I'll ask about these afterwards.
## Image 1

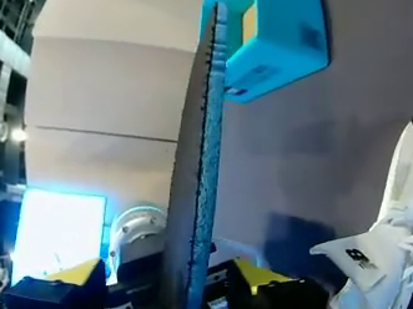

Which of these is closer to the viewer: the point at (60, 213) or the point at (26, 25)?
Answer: the point at (60, 213)
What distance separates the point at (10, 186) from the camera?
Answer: approximately 5.77m
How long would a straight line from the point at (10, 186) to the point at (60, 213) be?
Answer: approximately 6.01m
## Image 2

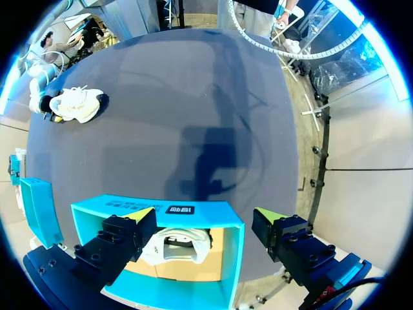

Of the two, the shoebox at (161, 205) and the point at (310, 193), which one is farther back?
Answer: the point at (310, 193)
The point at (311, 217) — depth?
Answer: approximately 1.15m
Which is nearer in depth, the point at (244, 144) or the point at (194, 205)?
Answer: the point at (194, 205)
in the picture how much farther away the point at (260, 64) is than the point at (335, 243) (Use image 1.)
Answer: approximately 0.29m
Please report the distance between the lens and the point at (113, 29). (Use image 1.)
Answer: approximately 1.59m
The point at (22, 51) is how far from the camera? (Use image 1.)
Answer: approximately 5.35m
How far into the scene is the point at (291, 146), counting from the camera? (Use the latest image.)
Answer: approximately 0.36m
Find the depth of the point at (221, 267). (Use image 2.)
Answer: approximately 0.32m
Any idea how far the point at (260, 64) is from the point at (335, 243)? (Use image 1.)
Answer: approximately 0.36m
